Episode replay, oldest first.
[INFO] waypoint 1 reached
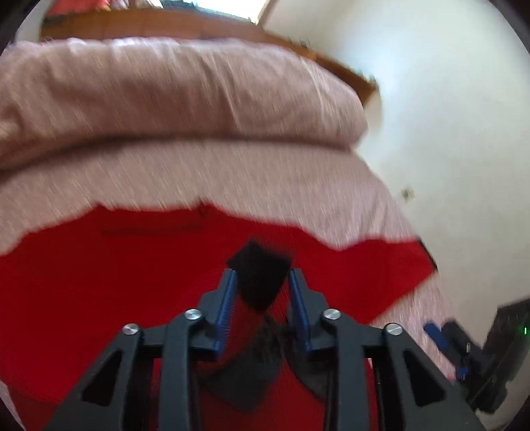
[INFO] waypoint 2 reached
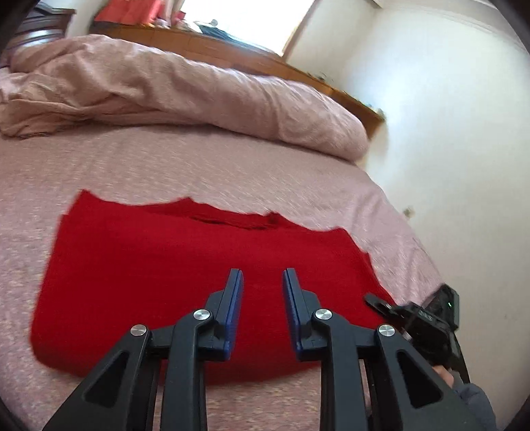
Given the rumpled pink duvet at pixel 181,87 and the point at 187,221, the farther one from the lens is the rumpled pink duvet at pixel 181,87.
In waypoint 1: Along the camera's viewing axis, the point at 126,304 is sixteen centimetres out.
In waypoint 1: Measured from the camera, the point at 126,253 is nineteen centimetres away.
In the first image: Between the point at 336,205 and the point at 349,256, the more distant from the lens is the point at 336,205.
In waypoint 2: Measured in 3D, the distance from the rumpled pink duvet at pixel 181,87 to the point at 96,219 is thirty-six centimetres.
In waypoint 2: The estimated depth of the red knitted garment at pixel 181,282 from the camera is twenty centimetres.
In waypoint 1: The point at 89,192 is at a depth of twenty-one centimetres.
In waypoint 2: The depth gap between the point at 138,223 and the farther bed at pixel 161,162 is twelve centimetres.
